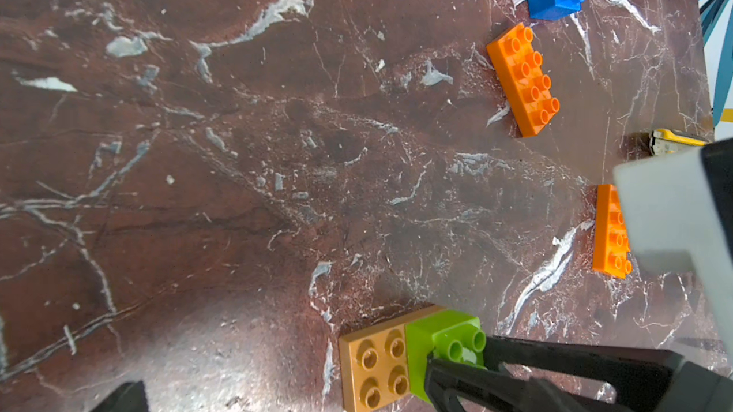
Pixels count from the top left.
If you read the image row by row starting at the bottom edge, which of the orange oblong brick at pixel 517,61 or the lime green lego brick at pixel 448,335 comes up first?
the lime green lego brick

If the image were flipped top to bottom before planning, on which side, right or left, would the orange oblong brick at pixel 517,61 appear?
right

